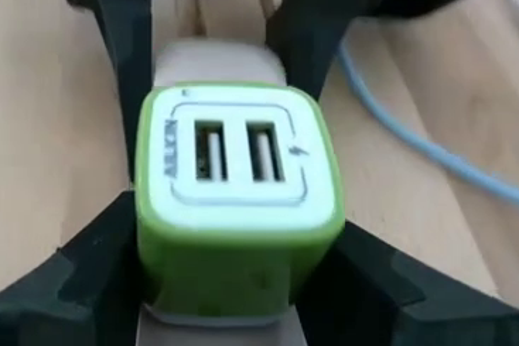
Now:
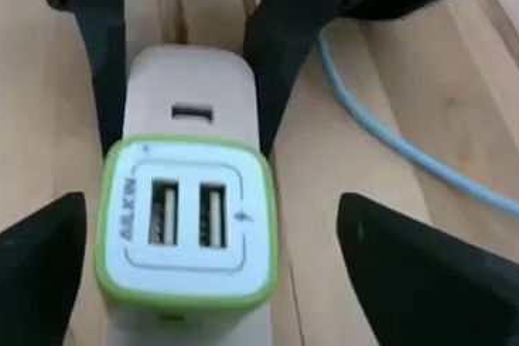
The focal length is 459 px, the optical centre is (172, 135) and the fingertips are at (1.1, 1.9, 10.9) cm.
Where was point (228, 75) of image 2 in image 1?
[256, 64]
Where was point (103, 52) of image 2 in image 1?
[130, 44]
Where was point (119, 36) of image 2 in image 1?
[146, 27]
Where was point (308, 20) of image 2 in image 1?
[340, 10]
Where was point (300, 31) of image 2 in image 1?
[331, 22]
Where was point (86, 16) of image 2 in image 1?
[111, 7]
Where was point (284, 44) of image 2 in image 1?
[314, 36]
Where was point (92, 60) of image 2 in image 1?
[116, 54]
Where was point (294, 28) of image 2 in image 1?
[324, 19]
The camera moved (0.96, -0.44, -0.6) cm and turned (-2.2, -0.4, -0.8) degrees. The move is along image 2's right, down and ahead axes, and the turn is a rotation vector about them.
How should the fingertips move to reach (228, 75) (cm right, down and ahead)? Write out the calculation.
In image 1: (256, 64)
Lens distortion: small
Corrected for the turn = (256, 64) rotated by (2.2, 0.4, 0.8) degrees = (261, 47)
Disparity in x = 261 - 228 = 33 px
Pixels from centre = 261 - 172 = 89 px
Depth = (focal length * move right - pixels from centre * move ahead) / disparity = (459 * 0.96 - 89 * (-0.6)) / 33 = (440.64 - (-53.4)) / 33 = 494.04 / 33 = 15.0 cm
Right of the camera = (x - centre x) * depth / focal length = (228 - 172) * 15.0 / 459 = 1.8 cm
Down from the camera = (y - centre y) * depth / focal length = (75 - 135) * 15.0 / 459 = -2.0 cm
Offset = (right, down, depth) - fingertips = (1.8, -2.0, 15.0) - (1.1, 1.9, 10.9) = (0.7, -3.9, 4.1) cm
Between the fingers? no
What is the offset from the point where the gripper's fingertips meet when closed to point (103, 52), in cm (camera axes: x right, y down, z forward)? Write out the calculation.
In image 1: (130, 44)
Lens distortion: small
Corrected for the turn = (130, 44) rotated by (2.2, 0.4, 0.8) degrees = (134, 25)
Disparity in x = 134 - 103 = 31 px
Pixels from centre = 134 - 172 = -38 px
Depth = (focal length * move right - pixels from centre * move ahead) / disparity = (459 * 0.96 - (-38) * (-0.6)) / 31 = (440.64 - 22.8) / 31 = 417.84 / 31 = 13.5 cm
Right of the camera = (x - centre x) * depth / focal length = (103 - 172) * 13.5 / 459 = -2.0 cm
Down from the camera = (y - centre y) * depth / focal length = (52 - 135) * 13.5 / 459 = -2.4 cm
Offset = (right, down, depth) - fingertips = (-2.0, -2.4, 13.5) - (1.1, 1.9, 10.9) = (-3.1, -4.3, 2.6) cm
Between the fingers? no
